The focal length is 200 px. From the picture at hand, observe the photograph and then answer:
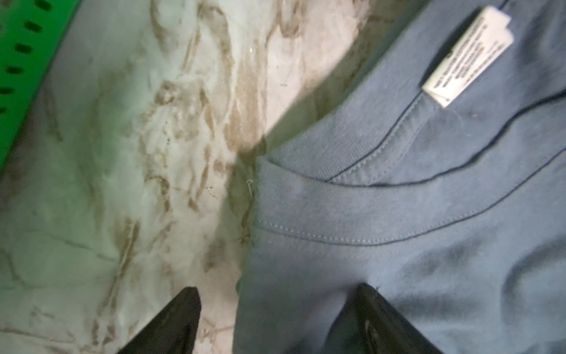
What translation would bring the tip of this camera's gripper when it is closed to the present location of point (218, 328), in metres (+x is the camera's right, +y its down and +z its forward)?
(-0.035, 0.027, 0.018)

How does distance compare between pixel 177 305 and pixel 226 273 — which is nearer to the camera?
pixel 177 305

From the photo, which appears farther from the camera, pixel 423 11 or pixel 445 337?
pixel 445 337

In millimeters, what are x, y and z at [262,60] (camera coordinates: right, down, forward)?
(-8, -50, 87)

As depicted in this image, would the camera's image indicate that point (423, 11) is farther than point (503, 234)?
No

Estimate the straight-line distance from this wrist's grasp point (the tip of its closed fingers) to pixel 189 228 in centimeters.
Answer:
5.4

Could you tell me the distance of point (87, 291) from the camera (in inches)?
4.04

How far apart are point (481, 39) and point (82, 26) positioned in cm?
15.2

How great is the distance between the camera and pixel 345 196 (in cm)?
9.1

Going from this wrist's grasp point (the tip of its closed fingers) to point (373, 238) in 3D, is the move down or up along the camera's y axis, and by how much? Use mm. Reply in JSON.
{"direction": "up", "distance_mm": 26}

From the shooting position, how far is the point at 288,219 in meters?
0.090

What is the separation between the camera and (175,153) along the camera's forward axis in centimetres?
9.2

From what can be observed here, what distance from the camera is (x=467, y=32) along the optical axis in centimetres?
7.2

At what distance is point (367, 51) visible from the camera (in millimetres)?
89

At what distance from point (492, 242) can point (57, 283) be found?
221 millimetres

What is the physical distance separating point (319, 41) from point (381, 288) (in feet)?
0.377

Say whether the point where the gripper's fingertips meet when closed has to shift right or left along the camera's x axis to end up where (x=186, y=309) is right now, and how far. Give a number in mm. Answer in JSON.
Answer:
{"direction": "left", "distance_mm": 39}

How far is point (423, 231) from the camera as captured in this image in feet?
0.308

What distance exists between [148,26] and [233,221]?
0.285 feet

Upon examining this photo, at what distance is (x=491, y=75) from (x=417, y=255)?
77 mm

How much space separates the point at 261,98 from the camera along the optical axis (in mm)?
90

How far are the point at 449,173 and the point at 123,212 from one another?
0.509ft

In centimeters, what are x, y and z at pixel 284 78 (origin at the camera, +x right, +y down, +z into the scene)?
(0.2, -4.4, 8.9)

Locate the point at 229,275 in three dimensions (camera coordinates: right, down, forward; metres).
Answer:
(-0.027, 0.047, 0.107)

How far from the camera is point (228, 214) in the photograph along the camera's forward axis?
0.328 ft
